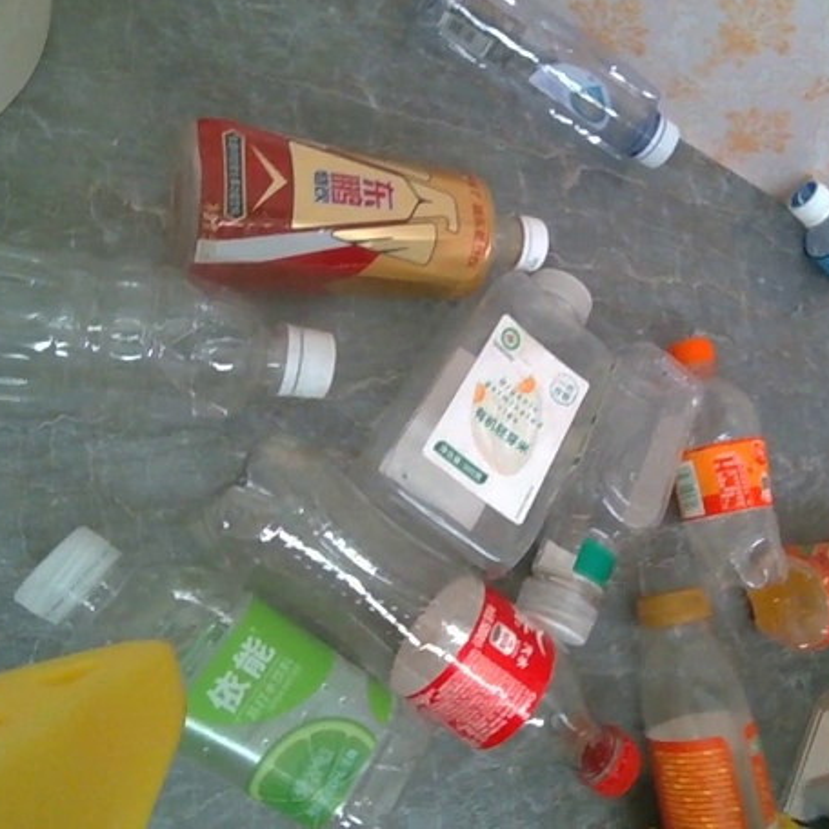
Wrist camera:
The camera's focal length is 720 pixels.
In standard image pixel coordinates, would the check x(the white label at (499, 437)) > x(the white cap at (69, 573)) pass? Yes.
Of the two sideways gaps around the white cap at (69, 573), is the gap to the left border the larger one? No.
